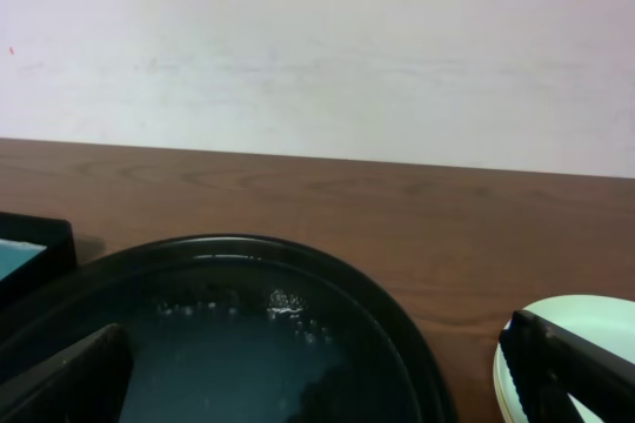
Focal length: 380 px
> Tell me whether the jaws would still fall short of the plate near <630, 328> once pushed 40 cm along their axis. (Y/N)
N
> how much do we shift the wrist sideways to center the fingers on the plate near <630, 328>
Should be 0.239 m to the right.
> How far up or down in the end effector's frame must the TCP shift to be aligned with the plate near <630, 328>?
It's 0.125 m down.
